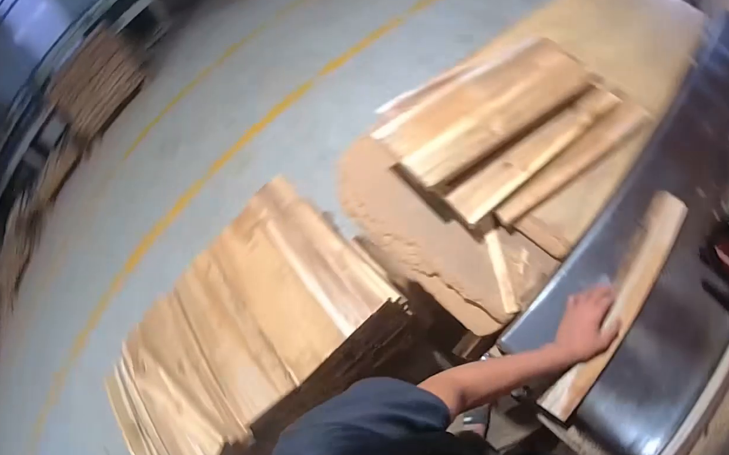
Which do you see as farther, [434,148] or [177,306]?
[177,306]

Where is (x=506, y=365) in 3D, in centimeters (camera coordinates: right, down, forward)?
(20.1, 20.2, 46.8)

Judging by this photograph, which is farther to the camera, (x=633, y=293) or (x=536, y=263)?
(x=536, y=263)

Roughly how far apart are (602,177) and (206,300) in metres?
1.10

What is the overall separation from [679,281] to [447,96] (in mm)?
664

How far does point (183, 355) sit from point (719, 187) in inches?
57.50

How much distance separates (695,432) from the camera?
37.0cm

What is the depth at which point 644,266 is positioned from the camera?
543 millimetres

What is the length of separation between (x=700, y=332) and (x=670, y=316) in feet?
0.30

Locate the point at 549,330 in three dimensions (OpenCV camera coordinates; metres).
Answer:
(0.334, 0.191, 0.583)

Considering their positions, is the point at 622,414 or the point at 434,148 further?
the point at 434,148

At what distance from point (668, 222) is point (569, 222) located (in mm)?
233

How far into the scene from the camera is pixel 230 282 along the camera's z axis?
38.63 inches

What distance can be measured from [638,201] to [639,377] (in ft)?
1.27

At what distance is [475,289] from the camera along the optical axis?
2.292 ft

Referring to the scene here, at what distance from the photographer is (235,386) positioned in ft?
2.70

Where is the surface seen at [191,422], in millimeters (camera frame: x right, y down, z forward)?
(-470, 497, 765)

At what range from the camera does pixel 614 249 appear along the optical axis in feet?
1.96

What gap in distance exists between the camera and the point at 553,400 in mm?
519

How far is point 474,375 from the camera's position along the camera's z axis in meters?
0.44

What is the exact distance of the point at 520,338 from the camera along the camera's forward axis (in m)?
0.60
